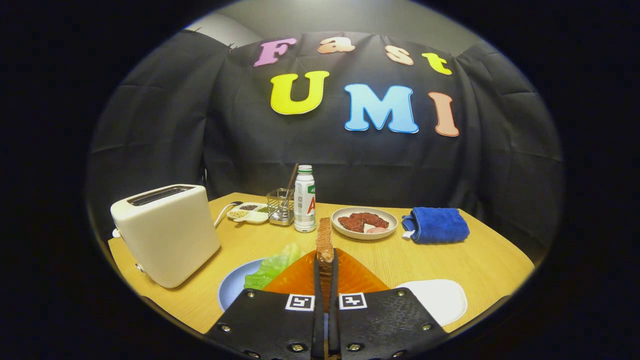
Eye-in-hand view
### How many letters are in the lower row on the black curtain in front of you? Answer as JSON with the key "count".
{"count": 3}

### Report the point-to-point distance between point (x=252, y=83) and the blue plate at (x=231, y=291). Report lengths in centimetres.
112.4

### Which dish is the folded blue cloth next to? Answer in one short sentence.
The cloth is next to the round plate holding dark red food.

### Between the folded blue cloth at (x=435, y=224) and the white bottle at (x=304, y=199), how far is it (centimetres)?
36.3

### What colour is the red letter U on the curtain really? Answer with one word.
Yellow

### I need to know: is the white bottle at (x=304, y=199) over 70 cm from the camera?
No

### I want the one farther from the camera, the folded blue cloth at (x=435, y=224) or the blue plate at (x=231, y=291).
folded blue cloth

